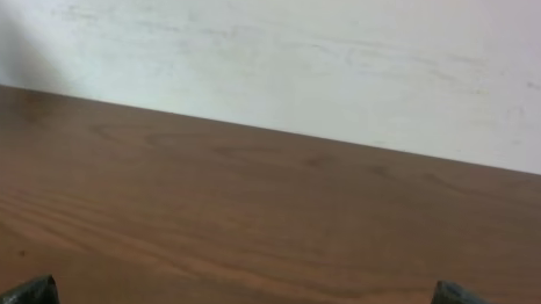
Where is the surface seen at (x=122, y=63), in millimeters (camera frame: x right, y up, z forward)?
(-246, 148, 618)

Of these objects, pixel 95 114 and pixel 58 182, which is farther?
pixel 95 114

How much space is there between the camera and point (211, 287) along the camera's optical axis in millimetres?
312

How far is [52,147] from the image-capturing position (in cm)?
48.8

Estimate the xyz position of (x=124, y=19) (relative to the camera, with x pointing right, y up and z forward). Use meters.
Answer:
(-0.230, 0.209, 0.587)

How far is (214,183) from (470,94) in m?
0.387

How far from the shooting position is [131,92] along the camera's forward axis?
2.092 feet

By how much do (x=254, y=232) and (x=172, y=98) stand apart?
0.335 m

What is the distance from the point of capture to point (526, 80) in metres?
0.543

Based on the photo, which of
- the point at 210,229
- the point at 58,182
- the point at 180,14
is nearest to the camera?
the point at 210,229

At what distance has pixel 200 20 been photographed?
0.571 meters

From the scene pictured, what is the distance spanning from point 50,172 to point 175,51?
0.886 feet

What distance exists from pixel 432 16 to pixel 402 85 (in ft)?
0.316

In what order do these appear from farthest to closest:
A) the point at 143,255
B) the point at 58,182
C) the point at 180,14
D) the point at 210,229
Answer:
the point at 180,14 > the point at 58,182 > the point at 210,229 > the point at 143,255

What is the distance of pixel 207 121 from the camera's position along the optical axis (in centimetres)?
63.0

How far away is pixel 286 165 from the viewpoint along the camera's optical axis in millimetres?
525

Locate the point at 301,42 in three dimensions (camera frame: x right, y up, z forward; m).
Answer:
(0.044, 0.160, 0.564)

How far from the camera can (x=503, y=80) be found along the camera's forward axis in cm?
54.7

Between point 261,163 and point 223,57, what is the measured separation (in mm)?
186

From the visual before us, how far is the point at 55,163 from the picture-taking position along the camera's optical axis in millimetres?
457

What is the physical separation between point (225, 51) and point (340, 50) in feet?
0.565

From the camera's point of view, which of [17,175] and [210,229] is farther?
[17,175]

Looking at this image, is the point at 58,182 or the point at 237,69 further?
the point at 237,69
